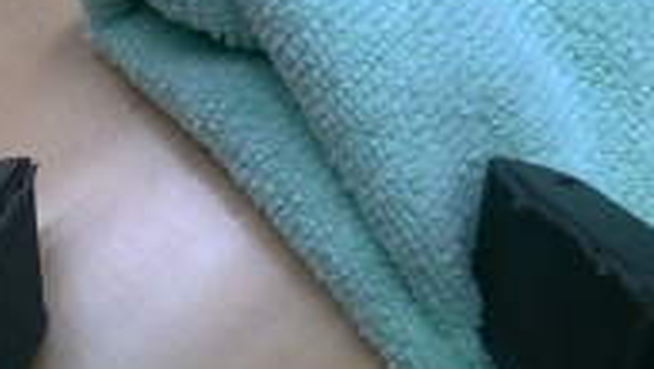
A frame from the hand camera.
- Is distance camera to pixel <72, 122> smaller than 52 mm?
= no
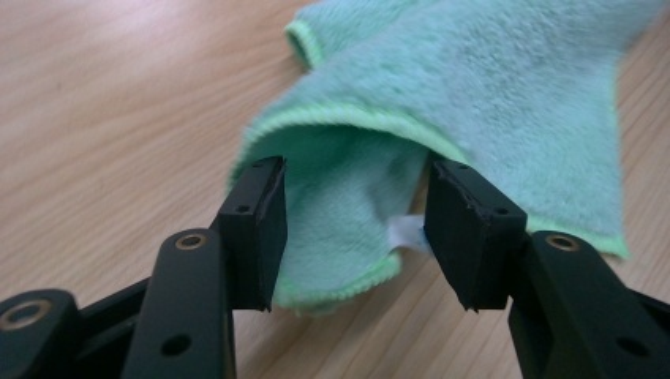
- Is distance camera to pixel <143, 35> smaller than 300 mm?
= yes
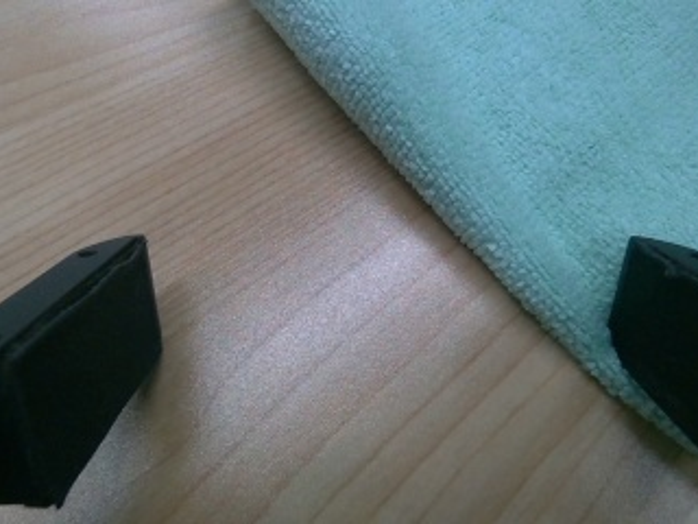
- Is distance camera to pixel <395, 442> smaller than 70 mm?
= no
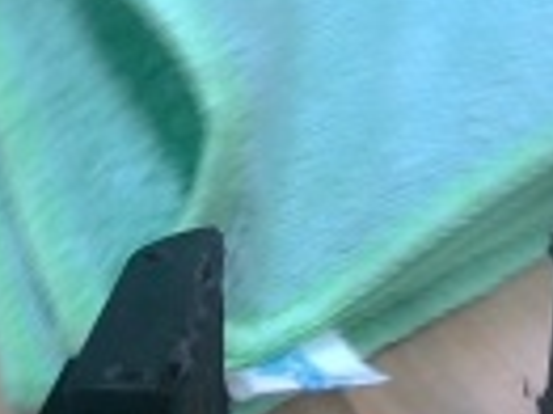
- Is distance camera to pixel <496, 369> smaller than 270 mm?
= yes
